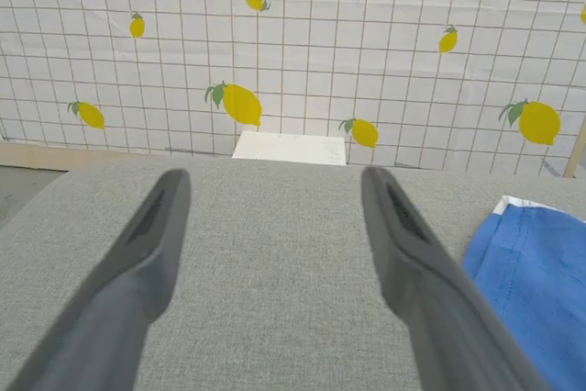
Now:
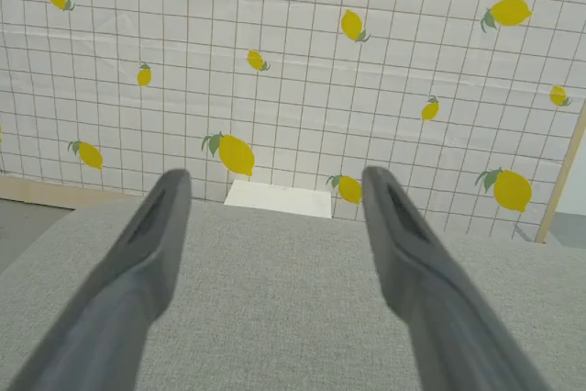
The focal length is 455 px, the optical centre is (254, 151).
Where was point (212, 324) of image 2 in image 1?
[207, 295]
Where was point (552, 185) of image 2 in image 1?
[583, 115]
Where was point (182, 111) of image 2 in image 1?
[180, 62]
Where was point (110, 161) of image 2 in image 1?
[112, 120]
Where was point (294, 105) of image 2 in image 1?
[300, 46]
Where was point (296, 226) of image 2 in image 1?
[302, 177]
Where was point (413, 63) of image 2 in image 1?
out of view
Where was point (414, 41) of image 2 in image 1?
out of view
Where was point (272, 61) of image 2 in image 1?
out of view
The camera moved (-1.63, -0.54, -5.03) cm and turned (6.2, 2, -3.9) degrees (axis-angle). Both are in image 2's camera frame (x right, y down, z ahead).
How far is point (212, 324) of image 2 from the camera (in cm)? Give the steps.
In image 1: (207, 295)
Lens distortion: small
Corrected for the turn = (207, 295) rotated by (-6.2, -2, 3.9) degrees = (177, 348)
Parallax in x = 177 − 212 = -35 px
Pixels from centre = 177 − 254 = -77 px
Depth = (focal length × move right − pixels from centre × move ahead) ÷ parallax = (455 × (-1.63) − (-77) × (-5.03)) ÷ (-35) = (-741.65 − 387.31) ÷ (-35) = -1128.96 ÷ (-35) = 32.3 cm
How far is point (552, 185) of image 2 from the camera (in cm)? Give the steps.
In image 1: (583, 115)
Lens distortion: too large to triangulate
Estimated depth ≈ 92.3 cm
